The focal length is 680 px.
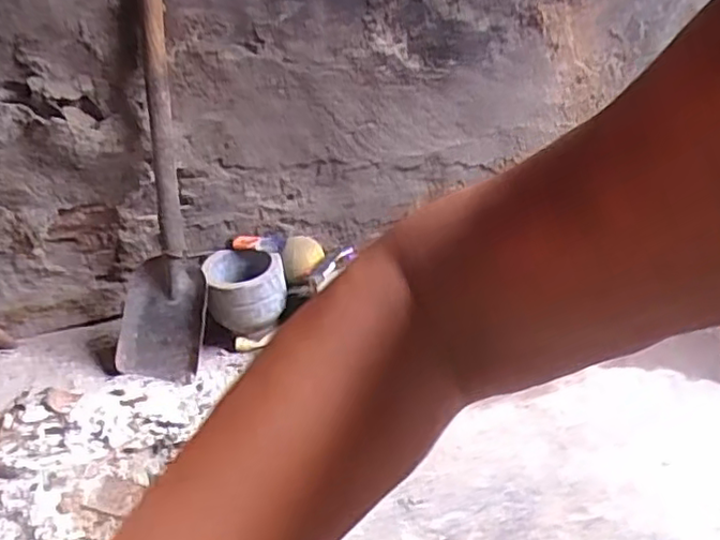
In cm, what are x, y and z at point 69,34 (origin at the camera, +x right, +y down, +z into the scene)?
(-32.3, -26.1, 77.1)

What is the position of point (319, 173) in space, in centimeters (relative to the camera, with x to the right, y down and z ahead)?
(-5.5, -13.3, 94.1)

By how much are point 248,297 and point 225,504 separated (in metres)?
0.635

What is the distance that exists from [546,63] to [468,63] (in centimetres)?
11.3

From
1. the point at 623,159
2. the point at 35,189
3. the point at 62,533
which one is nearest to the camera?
the point at 623,159

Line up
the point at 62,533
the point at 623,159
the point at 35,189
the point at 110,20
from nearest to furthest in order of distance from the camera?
the point at 623,159
the point at 62,533
the point at 110,20
the point at 35,189

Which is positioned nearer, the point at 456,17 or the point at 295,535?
the point at 295,535

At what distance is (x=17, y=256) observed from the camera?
3.005 ft

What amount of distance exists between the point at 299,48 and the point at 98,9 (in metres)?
0.228

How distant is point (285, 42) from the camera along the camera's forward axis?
0.829 meters

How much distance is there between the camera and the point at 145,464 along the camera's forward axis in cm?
77.3

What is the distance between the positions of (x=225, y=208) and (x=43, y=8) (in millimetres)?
317

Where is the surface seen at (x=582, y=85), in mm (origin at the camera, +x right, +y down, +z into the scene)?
(313, -261, 953)

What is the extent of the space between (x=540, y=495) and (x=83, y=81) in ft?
2.239

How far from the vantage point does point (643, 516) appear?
648 mm

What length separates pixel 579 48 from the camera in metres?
0.926

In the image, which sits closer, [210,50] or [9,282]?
[210,50]

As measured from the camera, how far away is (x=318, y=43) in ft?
2.758

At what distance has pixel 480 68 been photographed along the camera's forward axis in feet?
2.986

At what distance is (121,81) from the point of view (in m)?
0.806

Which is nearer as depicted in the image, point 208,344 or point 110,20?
point 110,20

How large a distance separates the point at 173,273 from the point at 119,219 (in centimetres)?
10.8

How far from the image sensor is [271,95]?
0.868m
